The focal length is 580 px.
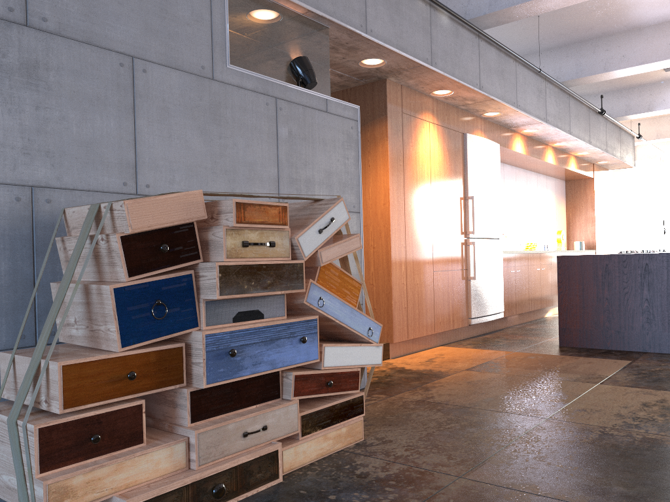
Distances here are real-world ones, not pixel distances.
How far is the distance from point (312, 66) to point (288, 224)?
5.95ft

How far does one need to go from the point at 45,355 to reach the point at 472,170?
5602mm

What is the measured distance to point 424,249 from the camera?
20.0 feet

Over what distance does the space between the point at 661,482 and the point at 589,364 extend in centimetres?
275

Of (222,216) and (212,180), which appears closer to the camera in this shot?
(222,216)

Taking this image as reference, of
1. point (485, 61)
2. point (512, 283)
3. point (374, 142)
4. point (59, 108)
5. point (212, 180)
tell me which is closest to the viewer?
point (59, 108)

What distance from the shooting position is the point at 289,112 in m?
3.80

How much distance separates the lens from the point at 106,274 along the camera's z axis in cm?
220

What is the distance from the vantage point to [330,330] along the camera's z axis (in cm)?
318

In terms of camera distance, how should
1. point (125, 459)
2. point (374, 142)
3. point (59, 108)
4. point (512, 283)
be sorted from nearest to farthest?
1. point (125, 459)
2. point (59, 108)
3. point (374, 142)
4. point (512, 283)

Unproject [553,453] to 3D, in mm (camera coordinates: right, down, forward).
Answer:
(946, 927, 2819)

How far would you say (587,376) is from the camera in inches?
180

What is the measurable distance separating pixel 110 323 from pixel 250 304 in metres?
0.63

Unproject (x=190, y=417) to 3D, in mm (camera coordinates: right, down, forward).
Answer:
(-680, 617, 2325)

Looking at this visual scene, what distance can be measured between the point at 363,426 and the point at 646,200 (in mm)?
17801

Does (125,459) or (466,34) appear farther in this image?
(466,34)

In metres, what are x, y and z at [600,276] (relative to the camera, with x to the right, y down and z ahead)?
(2.44, 0.13, 5.87)

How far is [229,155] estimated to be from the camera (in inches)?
134

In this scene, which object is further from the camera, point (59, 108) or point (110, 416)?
point (59, 108)

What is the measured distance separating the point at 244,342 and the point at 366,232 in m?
3.38

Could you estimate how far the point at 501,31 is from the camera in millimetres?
7699

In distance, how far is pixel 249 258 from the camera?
2510mm

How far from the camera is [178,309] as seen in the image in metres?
2.31
